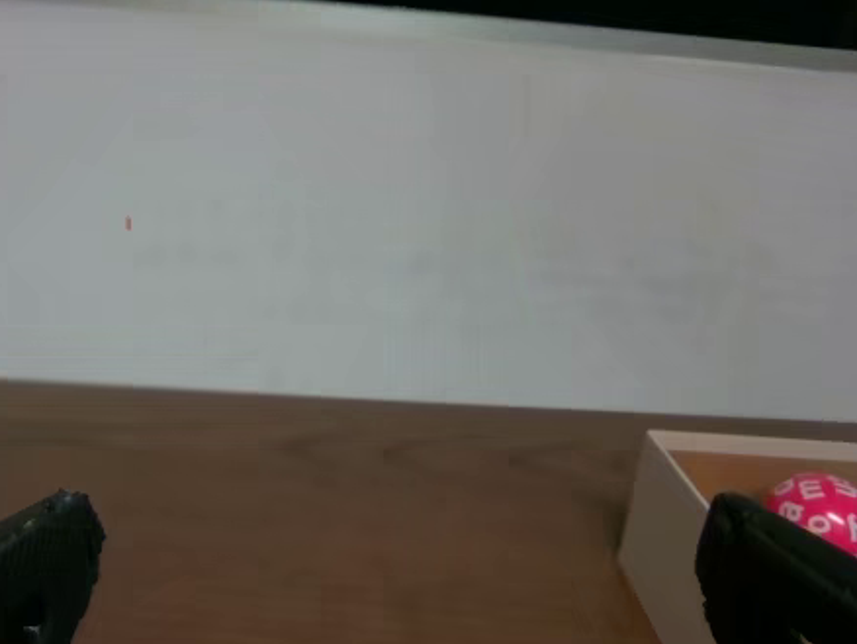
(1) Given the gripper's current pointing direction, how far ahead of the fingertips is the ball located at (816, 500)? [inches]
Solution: roughly 8.1in
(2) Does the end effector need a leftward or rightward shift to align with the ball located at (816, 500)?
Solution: right
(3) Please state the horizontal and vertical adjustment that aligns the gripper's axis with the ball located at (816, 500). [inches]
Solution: right 9.7in / down 7.5in
